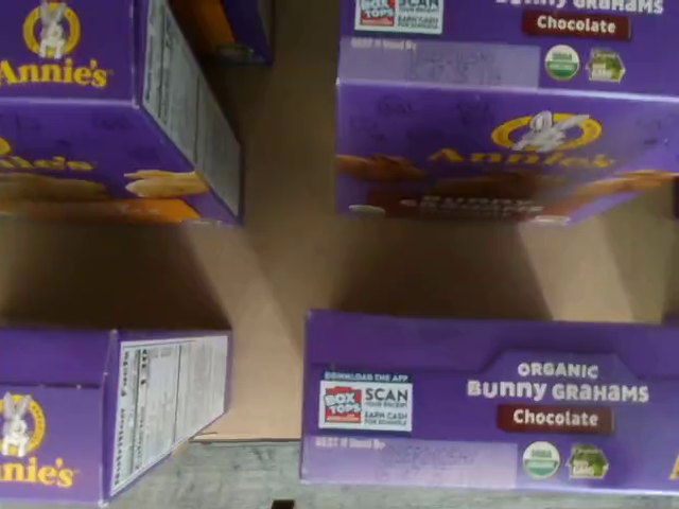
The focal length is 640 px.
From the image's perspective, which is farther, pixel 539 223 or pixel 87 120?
pixel 539 223

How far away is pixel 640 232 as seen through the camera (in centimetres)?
38.2

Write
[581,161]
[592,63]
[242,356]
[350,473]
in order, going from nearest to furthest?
[350,473], [592,63], [581,161], [242,356]

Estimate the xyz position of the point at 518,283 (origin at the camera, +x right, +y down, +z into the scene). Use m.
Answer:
(0.100, 0.010, 0.376)

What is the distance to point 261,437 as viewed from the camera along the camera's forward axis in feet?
1.21

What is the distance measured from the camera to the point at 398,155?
24.7cm

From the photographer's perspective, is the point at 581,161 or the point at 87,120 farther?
the point at 581,161

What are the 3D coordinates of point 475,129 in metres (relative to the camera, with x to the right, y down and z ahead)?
(0.043, -0.046, 0.215)

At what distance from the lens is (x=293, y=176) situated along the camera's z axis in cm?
37.8

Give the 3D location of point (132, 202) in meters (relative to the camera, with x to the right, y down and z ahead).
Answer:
(-0.102, -0.030, 0.301)

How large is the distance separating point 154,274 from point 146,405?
18.0 centimetres

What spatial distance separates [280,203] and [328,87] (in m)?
0.07

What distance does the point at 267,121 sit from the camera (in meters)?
0.38

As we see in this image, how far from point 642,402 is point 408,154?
12.1cm

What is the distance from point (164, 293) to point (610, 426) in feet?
0.88

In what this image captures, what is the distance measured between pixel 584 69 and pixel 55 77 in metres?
0.15

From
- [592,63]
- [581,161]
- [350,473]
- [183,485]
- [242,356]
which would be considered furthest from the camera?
[183,485]

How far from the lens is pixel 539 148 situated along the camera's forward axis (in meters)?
0.23

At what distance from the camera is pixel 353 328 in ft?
0.57

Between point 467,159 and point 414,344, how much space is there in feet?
0.33

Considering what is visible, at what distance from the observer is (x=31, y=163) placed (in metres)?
0.24

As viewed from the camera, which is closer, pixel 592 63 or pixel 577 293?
pixel 592 63

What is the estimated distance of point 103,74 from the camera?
0.18 m
